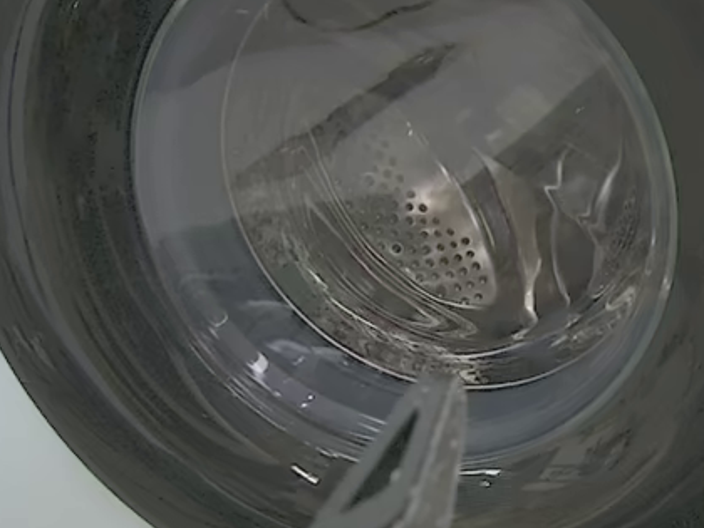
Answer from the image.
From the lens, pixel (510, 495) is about 474mm away.
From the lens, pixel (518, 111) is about 453mm away.
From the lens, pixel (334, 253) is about 532mm away.
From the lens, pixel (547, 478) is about 463mm away.
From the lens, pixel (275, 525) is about 525mm away.
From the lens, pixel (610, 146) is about 424mm away.
